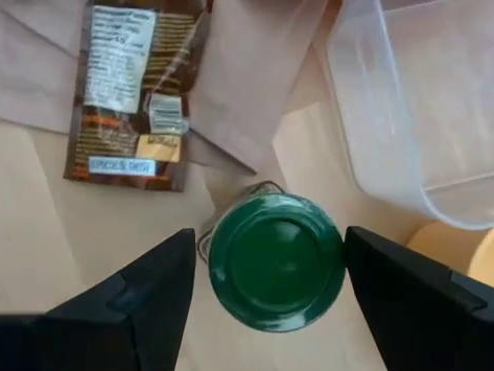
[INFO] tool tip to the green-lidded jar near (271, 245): 0.3 cm
